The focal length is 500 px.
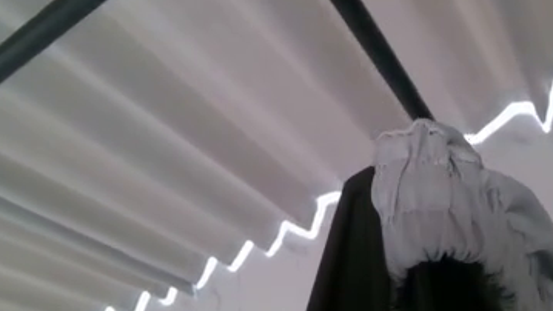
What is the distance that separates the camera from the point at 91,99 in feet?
4.19

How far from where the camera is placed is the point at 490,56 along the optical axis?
1.27m

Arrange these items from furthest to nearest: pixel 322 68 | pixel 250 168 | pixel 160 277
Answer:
1. pixel 160 277
2. pixel 250 168
3. pixel 322 68

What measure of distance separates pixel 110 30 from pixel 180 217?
65.7cm

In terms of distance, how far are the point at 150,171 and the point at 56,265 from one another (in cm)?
54.2

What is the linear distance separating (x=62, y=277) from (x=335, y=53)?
47.66 inches

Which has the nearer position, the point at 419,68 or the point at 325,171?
the point at 419,68

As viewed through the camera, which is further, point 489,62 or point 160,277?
point 160,277

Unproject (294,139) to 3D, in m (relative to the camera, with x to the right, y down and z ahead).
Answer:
(0.058, -0.044, 1.450)

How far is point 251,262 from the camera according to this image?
5.764ft

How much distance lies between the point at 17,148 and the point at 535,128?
4.571ft

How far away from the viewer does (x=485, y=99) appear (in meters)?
1.38

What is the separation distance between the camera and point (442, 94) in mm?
1366

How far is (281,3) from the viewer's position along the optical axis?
1.15 m

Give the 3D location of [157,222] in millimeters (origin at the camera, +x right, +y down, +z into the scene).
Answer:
(-366, 215, 1608)

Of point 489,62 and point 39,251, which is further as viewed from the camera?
point 39,251

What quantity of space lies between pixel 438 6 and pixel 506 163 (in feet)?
1.61

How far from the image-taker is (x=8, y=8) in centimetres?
111.2

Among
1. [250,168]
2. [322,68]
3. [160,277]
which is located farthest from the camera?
[160,277]

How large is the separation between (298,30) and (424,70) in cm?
36.5

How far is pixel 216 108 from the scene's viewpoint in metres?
1.35

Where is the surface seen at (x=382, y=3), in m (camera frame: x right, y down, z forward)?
(0.249, -0.351, 1.162)

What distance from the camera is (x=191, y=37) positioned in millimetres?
1191
